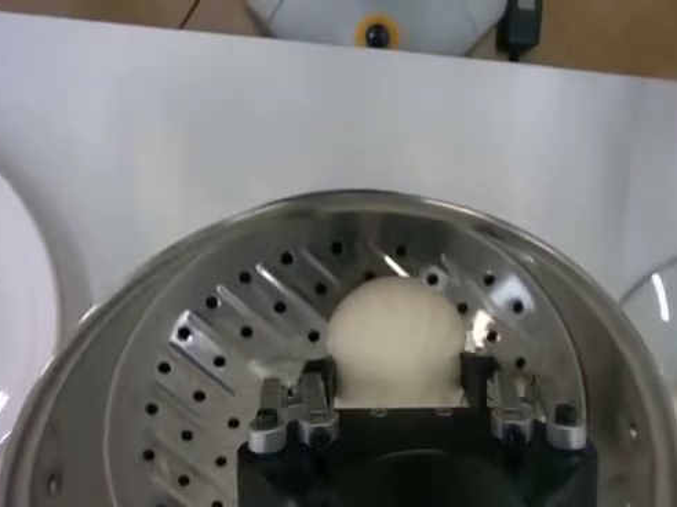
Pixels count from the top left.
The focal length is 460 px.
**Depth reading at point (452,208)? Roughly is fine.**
17 centimetres

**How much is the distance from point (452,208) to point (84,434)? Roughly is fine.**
21 centimetres

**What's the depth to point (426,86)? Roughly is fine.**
38 centimetres

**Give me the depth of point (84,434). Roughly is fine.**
23 centimetres

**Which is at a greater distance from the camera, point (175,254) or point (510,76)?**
point (510,76)

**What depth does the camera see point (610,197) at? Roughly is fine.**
39 centimetres

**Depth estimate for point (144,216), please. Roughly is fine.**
39 centimetres

